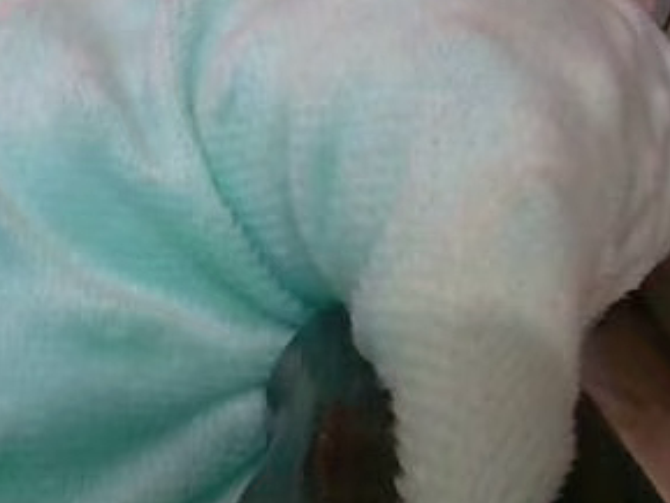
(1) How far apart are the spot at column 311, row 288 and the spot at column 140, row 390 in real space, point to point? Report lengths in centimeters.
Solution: Just about 2.0 cm.
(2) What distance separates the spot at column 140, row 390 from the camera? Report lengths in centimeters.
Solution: The camera is 9.5 cm from the spot at column 140, row 390.
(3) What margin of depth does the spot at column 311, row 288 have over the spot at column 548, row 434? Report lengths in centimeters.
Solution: About 2.9 cm.
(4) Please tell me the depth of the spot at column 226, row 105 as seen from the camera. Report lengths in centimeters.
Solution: Somewhere near 9.5 cm.
